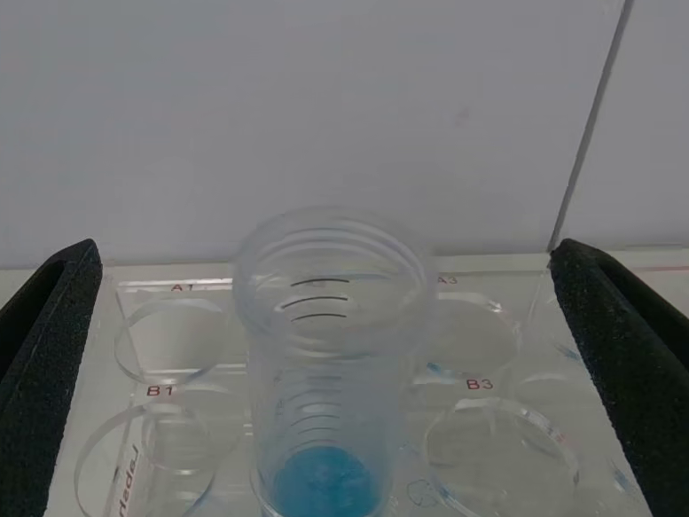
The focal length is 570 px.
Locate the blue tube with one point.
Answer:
(329, 385)

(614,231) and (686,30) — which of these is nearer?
(686,30)

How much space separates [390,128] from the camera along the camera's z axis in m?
0.250

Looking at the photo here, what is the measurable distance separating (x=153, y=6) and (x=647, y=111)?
206mm

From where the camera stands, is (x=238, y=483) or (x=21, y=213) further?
(x=21, y=213)

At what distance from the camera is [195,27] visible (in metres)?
0.214

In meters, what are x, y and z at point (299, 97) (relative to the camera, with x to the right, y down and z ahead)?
(-0.019, -0.066, 0.237)

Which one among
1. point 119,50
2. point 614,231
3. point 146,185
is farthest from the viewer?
point 614,231

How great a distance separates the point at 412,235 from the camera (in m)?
0.283

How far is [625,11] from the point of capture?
0.746 feet

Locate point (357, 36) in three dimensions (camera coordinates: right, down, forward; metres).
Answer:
(0.004, -0.085, 0.223)

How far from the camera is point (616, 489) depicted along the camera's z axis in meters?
0.197

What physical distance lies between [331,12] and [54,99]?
0.118 meters

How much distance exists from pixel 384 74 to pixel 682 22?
113 mm

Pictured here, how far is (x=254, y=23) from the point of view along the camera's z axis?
21.6 centimetres

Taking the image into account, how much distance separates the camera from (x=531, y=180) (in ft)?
0.891

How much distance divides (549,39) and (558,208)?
0.083 meters

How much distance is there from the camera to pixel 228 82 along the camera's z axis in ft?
0.753
